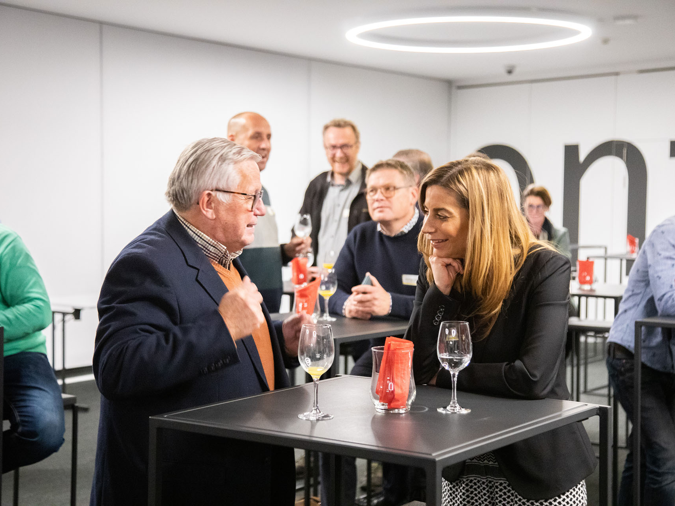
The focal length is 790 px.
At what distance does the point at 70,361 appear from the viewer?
6479 mm

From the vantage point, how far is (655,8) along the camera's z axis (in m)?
6.05

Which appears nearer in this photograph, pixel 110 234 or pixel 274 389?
pixel 274 389

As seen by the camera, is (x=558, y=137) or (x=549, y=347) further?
(x=558, y=137)

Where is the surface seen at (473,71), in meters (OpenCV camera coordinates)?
(1.62, -2.16, 9.38)

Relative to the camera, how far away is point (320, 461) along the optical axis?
3.14m

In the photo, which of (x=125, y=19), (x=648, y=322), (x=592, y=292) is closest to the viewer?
(x=648, y=322)

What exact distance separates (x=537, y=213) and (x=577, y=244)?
3253mm

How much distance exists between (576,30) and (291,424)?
620 centimetres

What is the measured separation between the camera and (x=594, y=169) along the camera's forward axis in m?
8.94

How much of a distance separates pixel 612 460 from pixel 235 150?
2.97 meters

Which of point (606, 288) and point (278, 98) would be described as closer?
point (606, 288)

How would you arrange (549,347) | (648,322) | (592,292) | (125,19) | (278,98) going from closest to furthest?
(549,347), (648,322), (592,292), (125,19), (278,98)

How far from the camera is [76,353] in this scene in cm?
652

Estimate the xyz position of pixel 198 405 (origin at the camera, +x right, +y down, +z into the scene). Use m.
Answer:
(-0.33, 0.36, 1.85)

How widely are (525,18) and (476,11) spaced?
46cm

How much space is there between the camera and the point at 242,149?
2.10 meters

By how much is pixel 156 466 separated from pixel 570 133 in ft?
27.2

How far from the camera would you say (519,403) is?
1.83 m

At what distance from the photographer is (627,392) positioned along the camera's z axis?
3.27 metres

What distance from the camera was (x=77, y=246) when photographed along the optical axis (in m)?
6.44

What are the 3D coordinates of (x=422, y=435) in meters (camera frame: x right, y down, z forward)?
(0.16, 0.35, 1.51)

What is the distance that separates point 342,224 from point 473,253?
3.11 m
